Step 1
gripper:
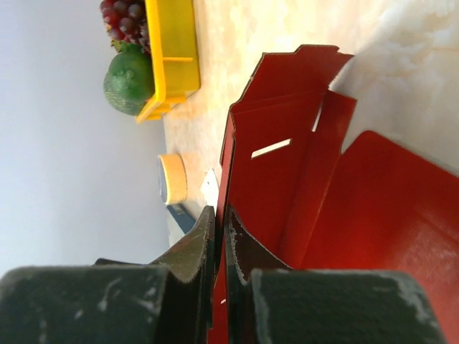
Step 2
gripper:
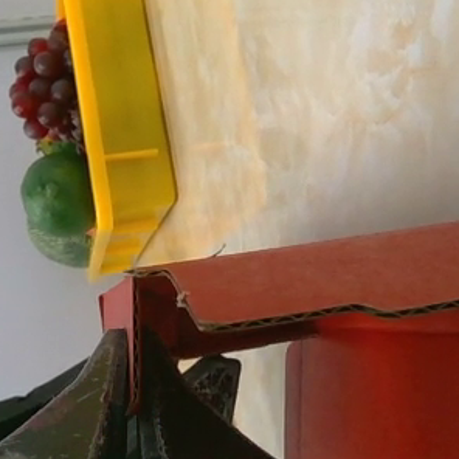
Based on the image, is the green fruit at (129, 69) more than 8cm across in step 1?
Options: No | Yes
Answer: No
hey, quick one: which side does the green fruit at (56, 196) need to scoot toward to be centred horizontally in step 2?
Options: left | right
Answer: right
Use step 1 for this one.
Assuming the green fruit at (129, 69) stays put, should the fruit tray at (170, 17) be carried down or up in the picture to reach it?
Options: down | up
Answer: down
